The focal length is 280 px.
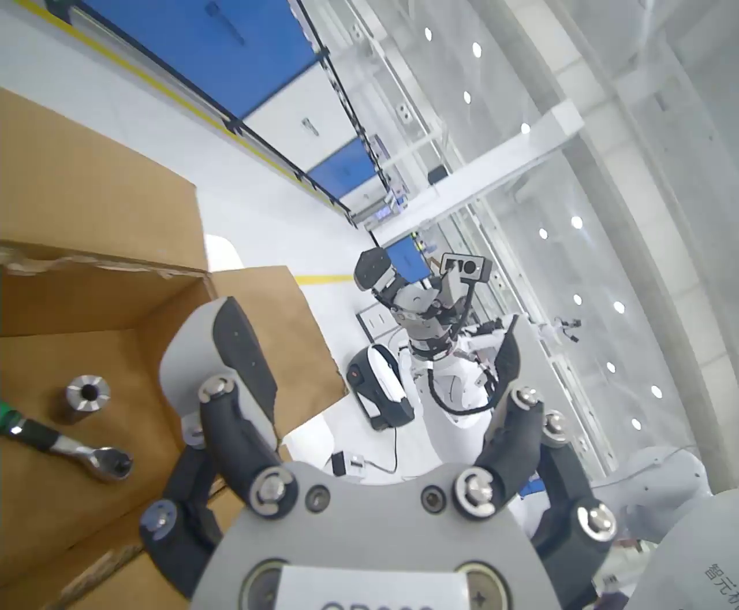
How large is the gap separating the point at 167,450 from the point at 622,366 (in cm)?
805.5

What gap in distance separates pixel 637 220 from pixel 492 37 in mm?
4153

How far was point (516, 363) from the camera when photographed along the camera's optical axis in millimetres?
98

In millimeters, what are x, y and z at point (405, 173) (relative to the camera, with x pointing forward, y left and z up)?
(6046, -626, 2901)

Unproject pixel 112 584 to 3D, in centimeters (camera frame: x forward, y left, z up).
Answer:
(14.9, 16.7, -17.5)

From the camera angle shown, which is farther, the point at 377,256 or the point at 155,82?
the point at 155,82

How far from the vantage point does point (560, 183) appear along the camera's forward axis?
5415 mm

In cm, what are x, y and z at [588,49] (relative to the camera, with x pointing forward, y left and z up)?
(395.1, -337.9, 409.4)

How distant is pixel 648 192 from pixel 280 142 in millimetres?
5819

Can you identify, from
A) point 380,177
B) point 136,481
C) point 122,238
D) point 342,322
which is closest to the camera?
point 122,238

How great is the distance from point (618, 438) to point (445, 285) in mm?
8628

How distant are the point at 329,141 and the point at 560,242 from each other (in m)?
5.533

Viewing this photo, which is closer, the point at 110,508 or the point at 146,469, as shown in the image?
the point at 110,508

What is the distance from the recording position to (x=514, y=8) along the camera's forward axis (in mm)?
4123

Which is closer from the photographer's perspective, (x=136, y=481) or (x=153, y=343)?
(x=136, y=481)

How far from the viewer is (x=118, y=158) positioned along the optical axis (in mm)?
256

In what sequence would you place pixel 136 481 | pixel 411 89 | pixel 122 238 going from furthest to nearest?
pixel 411 89
pixel 136 481
pixel 122 238

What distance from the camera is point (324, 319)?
102.11 inches

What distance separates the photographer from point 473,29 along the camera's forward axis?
486.4 cm

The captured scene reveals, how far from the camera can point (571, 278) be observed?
6204 millimetres

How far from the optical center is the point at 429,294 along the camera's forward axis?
33.8cm

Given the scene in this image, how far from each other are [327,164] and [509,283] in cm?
511.6

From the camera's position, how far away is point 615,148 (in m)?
4.309
